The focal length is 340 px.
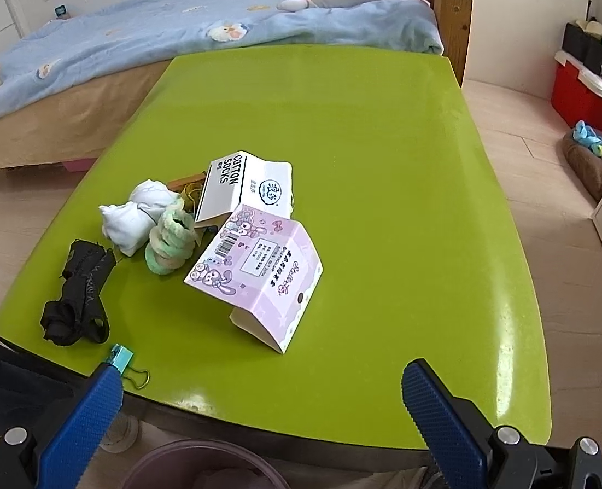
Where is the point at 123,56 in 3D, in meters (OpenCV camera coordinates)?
(-0.372, -0.429, 0.584)

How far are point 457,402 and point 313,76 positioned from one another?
1.477ft

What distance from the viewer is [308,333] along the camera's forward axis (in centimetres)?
19.7

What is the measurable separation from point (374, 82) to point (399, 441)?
419 mm

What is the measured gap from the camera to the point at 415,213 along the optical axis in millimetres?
259

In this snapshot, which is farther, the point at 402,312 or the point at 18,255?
the point at 18,255

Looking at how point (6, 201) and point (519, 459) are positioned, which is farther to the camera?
point (6, 201)

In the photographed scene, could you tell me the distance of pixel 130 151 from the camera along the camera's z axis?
13.39 inches

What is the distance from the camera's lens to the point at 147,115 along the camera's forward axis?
1.304ft

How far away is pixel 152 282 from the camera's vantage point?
22.4cm

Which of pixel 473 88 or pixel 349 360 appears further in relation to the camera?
pixel 473 88

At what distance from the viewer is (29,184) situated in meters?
1.019

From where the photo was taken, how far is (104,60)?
1.948ft

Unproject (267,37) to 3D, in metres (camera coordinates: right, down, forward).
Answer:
(-0.050, -0.385, 0.537)

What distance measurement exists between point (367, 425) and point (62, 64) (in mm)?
961

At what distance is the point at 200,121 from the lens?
14.42 inches

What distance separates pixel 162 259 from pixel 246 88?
301 mm
